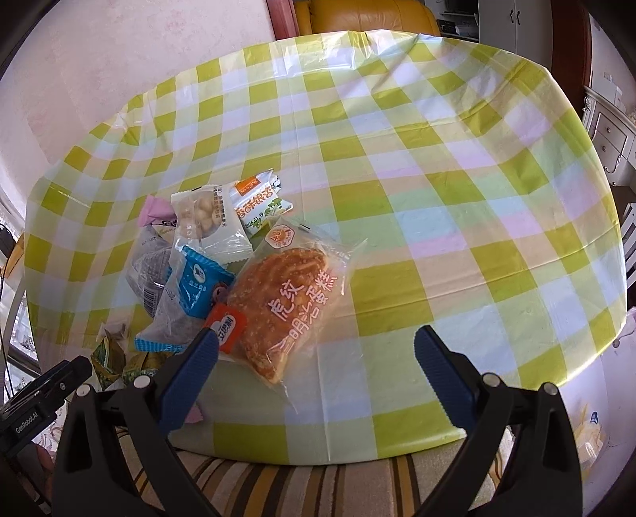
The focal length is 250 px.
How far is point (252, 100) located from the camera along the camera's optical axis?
395 mm

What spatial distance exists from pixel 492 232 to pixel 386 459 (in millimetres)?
214

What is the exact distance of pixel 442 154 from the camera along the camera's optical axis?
264 mm

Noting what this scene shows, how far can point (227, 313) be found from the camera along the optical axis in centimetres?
13.7

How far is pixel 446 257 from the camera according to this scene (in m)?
0.187

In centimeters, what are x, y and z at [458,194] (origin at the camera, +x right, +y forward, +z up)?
(15.2, 22.6, 7.3)

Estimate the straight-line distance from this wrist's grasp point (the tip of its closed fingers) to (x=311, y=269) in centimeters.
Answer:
4.1

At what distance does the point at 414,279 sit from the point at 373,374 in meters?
0.080

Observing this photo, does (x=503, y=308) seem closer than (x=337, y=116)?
Yes

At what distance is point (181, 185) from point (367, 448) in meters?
0.408

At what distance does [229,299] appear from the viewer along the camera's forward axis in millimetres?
143

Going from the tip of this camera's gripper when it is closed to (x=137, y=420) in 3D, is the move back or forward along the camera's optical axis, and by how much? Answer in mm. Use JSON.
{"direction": "back", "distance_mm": 86}

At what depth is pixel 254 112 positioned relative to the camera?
390 mm

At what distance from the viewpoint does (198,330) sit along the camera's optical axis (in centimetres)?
14.6

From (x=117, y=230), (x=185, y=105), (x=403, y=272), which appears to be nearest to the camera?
(x=403, y=272)

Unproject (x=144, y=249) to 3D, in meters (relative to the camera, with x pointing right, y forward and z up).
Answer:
(-0.152, 0.177, 0.011)

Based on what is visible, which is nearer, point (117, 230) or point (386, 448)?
point (386, 448)

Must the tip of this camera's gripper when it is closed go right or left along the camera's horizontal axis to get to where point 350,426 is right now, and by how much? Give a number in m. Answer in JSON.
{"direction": "right", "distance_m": 0.020}

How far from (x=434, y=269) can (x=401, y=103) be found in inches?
12.02

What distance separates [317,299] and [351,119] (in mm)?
323

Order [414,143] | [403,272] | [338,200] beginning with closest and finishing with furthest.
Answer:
[403,272] < [338,200] < [414,143]

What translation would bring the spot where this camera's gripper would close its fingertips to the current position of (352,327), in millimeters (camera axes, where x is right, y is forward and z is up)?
(24, 40, -10)

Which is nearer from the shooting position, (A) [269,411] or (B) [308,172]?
(A) [269,411]

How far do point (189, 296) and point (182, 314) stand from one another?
14mm

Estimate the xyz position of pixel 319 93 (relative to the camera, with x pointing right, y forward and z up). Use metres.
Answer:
(0.004, 0.383, 0.317)

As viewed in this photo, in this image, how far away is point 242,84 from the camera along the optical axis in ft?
1.293

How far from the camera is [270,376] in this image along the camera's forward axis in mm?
129
